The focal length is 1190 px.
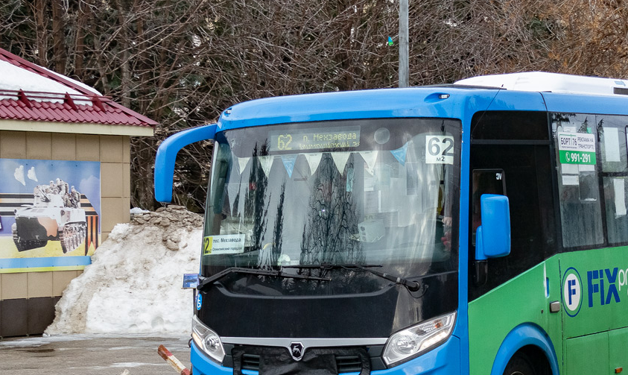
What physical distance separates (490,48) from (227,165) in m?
23.4

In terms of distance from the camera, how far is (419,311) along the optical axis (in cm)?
814

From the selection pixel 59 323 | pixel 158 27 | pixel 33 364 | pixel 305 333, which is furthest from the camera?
pixel 158 27

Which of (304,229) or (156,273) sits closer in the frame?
(304,229)

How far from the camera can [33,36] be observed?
27946 mm

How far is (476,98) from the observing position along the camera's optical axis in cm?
865

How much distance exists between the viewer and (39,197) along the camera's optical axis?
713 inches

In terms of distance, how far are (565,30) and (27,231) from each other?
1126cm

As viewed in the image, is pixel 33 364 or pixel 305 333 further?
pixel 33 364

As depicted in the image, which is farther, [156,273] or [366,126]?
[156,273]

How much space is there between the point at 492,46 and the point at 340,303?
24.0m

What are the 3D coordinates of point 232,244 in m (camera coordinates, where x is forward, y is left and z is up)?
(8.89, 0.60, -0.42)

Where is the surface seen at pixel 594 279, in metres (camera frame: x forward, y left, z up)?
(9.68, -2.30, -0.76)

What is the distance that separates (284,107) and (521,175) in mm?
1866

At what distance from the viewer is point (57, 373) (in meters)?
13.3

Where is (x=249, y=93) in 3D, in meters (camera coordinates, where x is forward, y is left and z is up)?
(29.69, 1.59, 2.32)

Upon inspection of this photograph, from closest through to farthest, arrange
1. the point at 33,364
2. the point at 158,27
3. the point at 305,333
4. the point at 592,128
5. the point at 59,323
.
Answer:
the point at 305,333
the point at 592,128
the point at 33,364
the point at 59,323
the point at 158,27

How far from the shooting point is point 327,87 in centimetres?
3035

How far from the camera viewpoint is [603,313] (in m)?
9.77

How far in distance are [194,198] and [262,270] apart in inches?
811

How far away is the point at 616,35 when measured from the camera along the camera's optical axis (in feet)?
67.5

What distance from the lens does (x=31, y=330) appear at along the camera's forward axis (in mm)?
18186

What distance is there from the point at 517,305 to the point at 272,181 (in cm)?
203
